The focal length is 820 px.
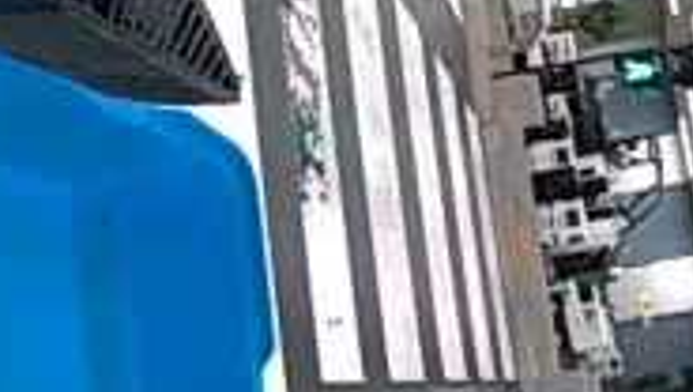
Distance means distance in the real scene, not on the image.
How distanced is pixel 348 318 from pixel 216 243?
2574 millimetres

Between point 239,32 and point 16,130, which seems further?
point 239,32

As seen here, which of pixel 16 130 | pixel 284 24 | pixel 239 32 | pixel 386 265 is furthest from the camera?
pixel 386 265

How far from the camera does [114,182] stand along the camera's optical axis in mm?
473

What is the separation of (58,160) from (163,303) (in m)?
0.092

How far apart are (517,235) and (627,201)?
1.642 metres

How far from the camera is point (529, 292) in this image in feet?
23.376

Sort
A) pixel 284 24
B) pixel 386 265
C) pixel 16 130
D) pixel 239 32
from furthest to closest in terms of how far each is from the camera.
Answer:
pixel 386 265
pixel 284 24
pixel 239 32
pixel 16 130

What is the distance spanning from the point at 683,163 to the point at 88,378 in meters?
8.336

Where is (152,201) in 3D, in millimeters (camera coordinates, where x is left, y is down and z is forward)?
(103, 5, 481)

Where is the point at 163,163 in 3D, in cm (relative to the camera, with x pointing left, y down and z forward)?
(9.2, -1.5, 46.1)

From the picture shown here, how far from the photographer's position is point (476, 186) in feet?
20.015

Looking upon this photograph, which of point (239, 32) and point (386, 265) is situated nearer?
point (239, 32)

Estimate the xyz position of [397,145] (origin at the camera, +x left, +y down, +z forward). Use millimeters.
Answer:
(-262, -248, 4120)

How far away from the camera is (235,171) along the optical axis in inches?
19.16

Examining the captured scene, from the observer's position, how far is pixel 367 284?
130.11 inches

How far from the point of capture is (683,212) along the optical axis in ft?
27.168

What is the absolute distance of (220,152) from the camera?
47.8cm

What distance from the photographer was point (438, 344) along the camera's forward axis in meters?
4.138

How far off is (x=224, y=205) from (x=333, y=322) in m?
2.435

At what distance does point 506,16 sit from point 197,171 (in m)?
7.752

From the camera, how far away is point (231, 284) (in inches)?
18.71

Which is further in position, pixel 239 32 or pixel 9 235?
pixel 239 32
